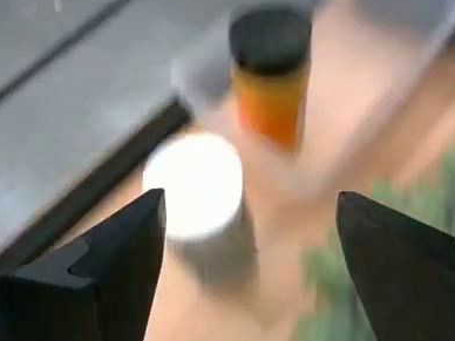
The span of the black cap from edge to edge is 42 millimeters.
